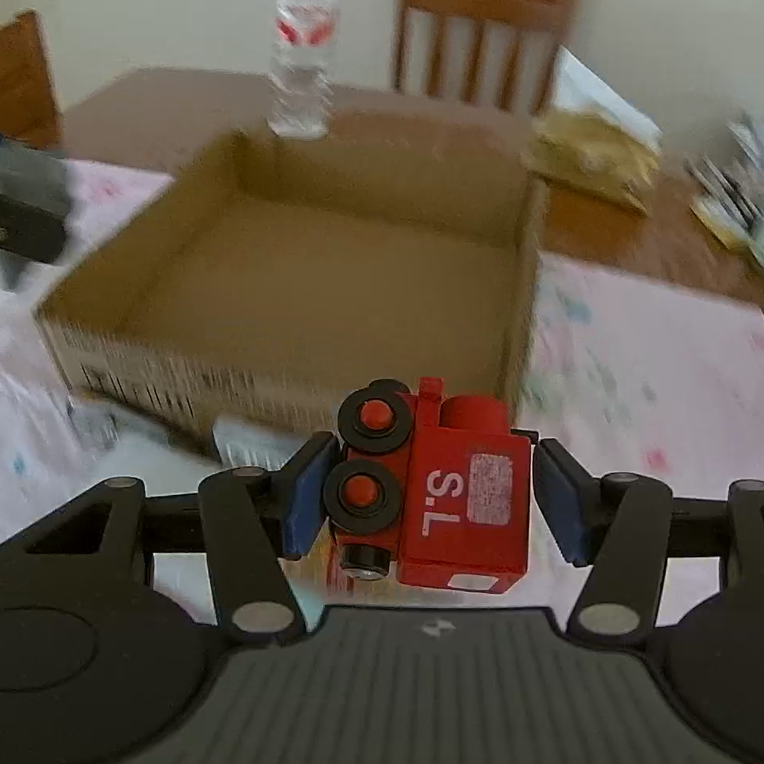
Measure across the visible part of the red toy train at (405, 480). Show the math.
Actual span ≈ 4.3 cm
Edges: (329, 474), (529, 490)
Span in the image = √((529 - 329)² + (490 - 474)²) = 201 px
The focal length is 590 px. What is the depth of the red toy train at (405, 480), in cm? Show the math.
Distance = focal length × actual span / span in the image = 590 × 4.3 / 201 = 12.6 cm
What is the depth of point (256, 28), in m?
1.275
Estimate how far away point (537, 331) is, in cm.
40.6
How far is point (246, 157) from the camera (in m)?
0.446
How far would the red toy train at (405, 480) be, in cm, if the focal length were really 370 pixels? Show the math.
Distance = focal length × actual span / span in the image = 370 × 4.3 / 201 = 7.9 cm
